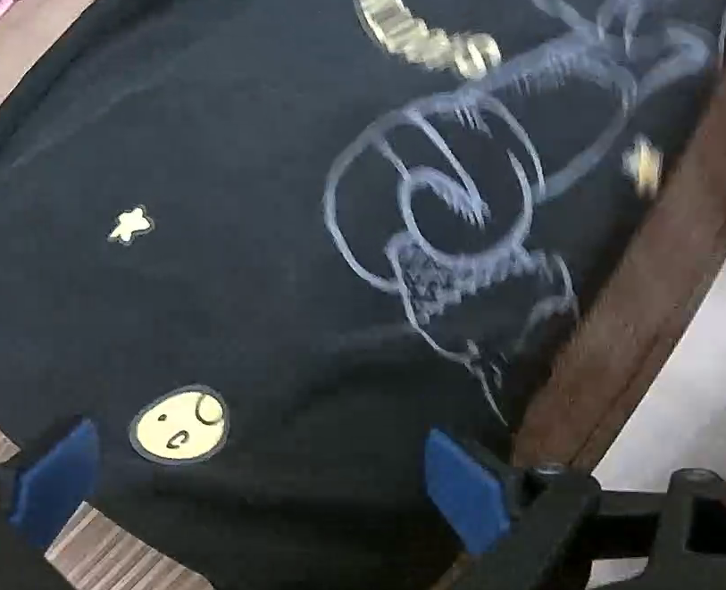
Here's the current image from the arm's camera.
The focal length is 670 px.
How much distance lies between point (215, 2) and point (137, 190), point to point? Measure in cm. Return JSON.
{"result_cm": 15}
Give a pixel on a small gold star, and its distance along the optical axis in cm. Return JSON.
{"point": [129, 223], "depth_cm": 26}
